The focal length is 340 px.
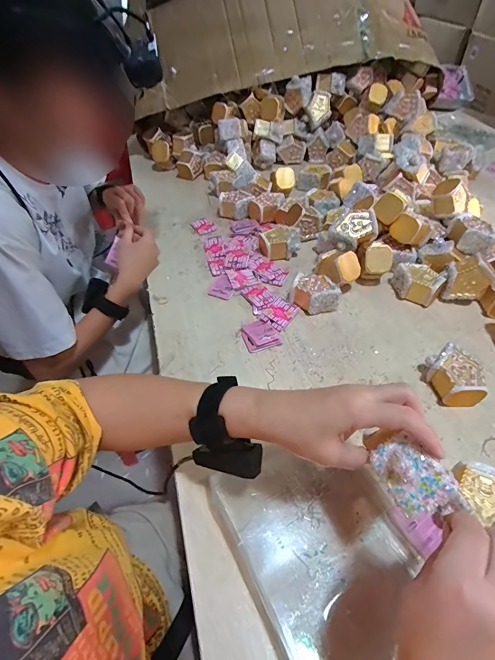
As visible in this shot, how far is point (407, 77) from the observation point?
1.01 metres

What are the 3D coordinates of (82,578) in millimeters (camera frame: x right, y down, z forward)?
(-122, 184, 255)

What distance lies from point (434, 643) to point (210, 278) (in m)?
0.60

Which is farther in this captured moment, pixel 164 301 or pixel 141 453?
pixel 141 453

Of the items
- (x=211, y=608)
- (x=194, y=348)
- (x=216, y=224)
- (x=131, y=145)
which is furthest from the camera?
(x=131, y=145)

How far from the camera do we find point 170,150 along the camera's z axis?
953 mm

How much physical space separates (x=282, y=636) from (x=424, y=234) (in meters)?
0.64

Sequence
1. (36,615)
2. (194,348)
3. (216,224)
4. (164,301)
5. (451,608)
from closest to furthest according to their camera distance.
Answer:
(451,608)
(36,615)
(194,348)
(164,301)
(216,224)

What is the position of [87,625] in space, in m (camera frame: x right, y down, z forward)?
(-0.111, 0.205, 0.238)

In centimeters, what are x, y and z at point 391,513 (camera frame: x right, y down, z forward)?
(16.4, 20.9, 38.0)

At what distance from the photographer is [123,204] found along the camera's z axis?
685 millimetres

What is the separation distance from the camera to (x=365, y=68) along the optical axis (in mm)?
946

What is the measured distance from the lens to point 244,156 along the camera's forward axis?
3.024 feet

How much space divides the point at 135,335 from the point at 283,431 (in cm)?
58.7

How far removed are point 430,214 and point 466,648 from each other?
2.401 ft

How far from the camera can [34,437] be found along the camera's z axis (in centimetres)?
26.9

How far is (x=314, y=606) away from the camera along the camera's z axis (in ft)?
1.10

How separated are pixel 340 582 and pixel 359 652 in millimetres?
56

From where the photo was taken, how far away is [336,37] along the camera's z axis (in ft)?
2.95

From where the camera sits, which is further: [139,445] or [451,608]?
[139,445]

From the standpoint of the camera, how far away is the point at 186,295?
0.66 meters

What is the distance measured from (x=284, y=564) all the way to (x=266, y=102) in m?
1.01

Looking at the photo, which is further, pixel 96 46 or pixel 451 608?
pixel 96 46
